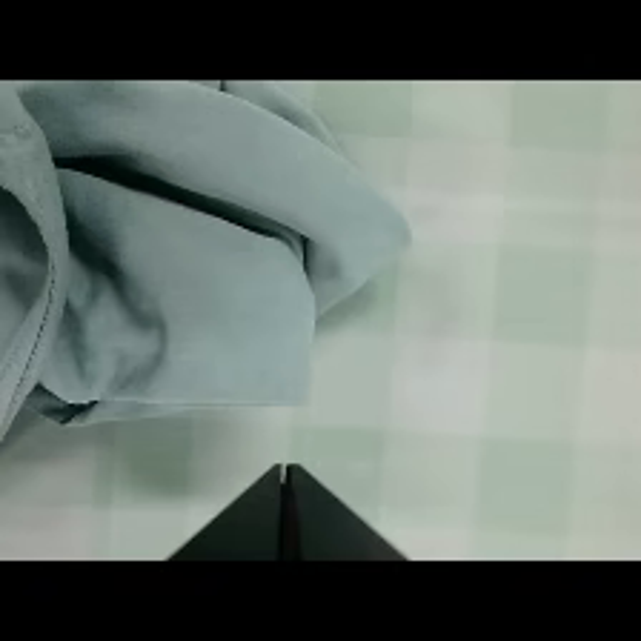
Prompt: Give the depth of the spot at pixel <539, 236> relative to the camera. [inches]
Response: 10.7 inches

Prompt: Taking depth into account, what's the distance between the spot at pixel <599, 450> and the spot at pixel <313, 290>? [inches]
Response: 5.5 inches

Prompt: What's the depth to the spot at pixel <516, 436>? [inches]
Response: 10.9 inches

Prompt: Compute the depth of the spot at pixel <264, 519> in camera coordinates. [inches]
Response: 6.0 inches

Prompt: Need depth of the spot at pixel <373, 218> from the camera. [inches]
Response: 10.0 inches

